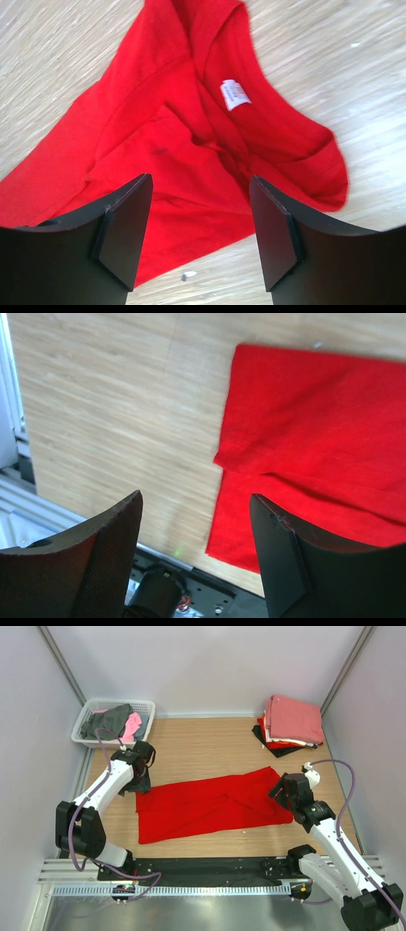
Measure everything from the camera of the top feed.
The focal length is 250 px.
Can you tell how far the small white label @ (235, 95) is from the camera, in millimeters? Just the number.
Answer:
232
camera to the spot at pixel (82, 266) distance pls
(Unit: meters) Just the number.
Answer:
0.066
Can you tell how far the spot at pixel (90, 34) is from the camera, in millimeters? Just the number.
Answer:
304
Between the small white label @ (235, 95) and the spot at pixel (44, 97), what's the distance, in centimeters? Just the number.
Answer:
27.7
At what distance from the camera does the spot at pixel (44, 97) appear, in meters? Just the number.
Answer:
0.345
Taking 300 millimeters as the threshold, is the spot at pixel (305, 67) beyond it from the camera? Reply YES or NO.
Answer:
NO.
